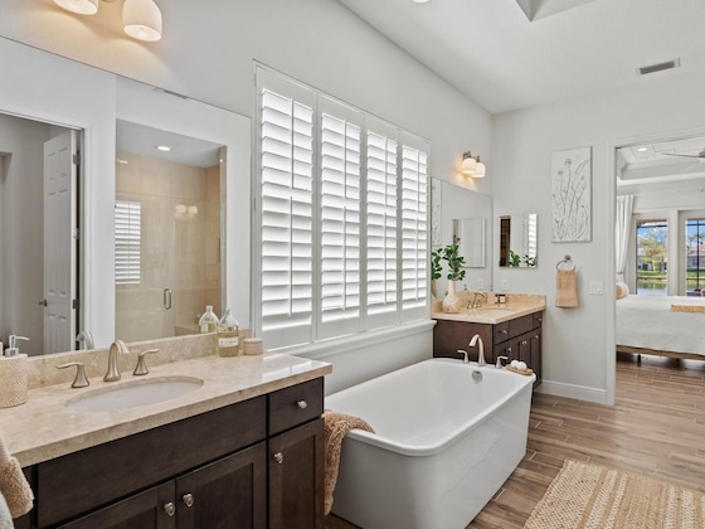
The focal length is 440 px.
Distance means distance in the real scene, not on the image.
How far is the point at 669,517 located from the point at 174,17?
337 centimetres

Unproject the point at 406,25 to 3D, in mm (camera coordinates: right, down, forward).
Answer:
(364, -1610, 2968)

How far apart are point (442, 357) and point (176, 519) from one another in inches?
105

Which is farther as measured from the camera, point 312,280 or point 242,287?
point 312,280

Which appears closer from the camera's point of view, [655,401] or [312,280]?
[312,280]

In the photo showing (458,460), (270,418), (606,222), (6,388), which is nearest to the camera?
(6,388)

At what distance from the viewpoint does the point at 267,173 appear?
7.59 feet

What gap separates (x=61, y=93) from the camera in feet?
5.22

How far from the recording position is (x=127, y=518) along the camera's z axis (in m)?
1.20

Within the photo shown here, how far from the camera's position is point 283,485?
164 centimetres

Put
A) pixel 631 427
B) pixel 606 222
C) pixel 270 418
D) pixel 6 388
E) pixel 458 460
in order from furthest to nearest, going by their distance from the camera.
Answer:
pixel 606 222 → pixel 631 427 → pixel 458 460 → pixel 270 418 → pixel 6 388

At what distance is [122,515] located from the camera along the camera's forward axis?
1.19 m

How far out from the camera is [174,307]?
76.9 inches

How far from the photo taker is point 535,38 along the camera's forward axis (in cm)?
310

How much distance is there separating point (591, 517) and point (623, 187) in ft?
24.7

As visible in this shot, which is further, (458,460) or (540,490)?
(540,490)

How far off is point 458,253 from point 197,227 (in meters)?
2.59

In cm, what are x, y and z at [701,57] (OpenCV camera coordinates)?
(274, -163, 334)

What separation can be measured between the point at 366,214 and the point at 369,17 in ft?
4.22

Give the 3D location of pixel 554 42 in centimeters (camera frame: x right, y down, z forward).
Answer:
(147, -162, 316)

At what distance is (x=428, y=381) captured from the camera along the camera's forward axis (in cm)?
321

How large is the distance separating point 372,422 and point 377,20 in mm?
2583

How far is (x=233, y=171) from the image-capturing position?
2154mm
